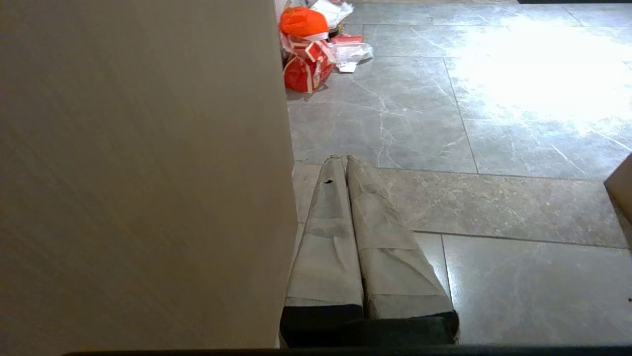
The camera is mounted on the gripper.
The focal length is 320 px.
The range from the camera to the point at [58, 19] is 6.3 in.
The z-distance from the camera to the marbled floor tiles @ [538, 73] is 57.5 in.
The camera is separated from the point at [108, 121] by 7.8 in.
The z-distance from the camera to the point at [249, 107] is 18.3 in.
